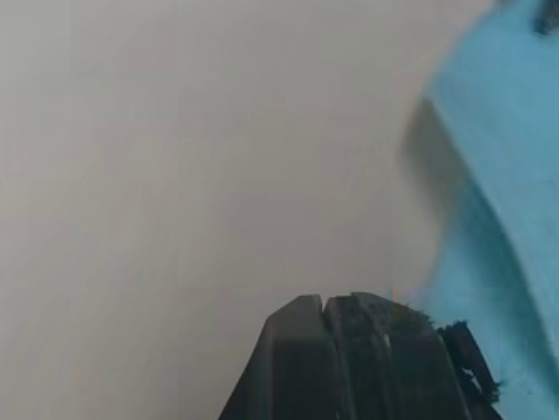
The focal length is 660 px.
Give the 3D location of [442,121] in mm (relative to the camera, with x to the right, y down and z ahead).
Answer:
(32, -17, 132)

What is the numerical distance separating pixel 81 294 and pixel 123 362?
0.65 inches

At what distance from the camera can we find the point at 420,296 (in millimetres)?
109

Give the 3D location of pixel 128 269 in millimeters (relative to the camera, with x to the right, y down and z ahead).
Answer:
(-28, 11, 123)

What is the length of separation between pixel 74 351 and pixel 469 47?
102 millimetres

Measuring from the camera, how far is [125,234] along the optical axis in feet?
0.418

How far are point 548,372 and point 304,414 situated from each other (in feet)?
0.177

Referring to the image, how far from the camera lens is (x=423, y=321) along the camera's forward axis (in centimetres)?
7.4

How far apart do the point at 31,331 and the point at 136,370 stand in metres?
0.022

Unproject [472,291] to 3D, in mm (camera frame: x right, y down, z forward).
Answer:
(32, 13, 108)

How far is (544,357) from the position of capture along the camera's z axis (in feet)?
0.329

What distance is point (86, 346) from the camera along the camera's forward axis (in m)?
0.115

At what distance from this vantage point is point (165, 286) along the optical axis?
0.120 meters

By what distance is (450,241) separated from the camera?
11.5 cm

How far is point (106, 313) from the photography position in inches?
4.65

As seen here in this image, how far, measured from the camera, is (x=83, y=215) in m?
0.131
